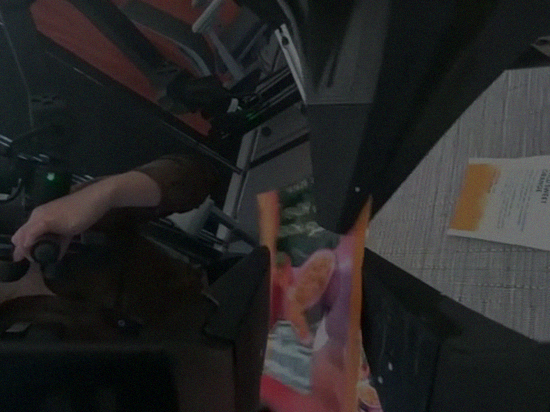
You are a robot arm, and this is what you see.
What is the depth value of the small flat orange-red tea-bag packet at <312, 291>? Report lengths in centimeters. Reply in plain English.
The depth of the small flat orange-red tea-bag packet at <312, 291> is 10.6cm.

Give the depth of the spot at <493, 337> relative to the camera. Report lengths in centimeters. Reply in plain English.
Measured from the camera, the spot at <493, 337> is 5.9cm away.

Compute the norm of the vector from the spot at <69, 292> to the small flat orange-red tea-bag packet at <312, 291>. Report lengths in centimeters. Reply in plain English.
The distance separating the spot at <69, 292> and the small flat orange-red tea-bag packet at <312, 291> is roughly 48.7cm.

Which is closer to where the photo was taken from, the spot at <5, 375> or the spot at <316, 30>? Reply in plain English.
Checking the spot at <5, 375> against the spot at <316, 30>, the one with less depth is the spot at <5, 375>.

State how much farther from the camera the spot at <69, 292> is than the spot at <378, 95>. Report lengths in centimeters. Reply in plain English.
From the viewpoint, the spot at <69, 292> is farther than the spot at <378, 95> by approximately 41.1cm.

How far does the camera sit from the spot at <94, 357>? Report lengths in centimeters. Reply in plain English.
In this image, the depth of the spot at <94, 357> is roughly 3.4cm.

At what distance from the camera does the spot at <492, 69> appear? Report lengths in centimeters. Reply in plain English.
The camera is separated from the spot at <492, 69> by 8.8cm.

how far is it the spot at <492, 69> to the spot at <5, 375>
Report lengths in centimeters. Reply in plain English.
The vector from the spot at <492, 69> to the spot at <5, 375> has a length of 10.5cm.

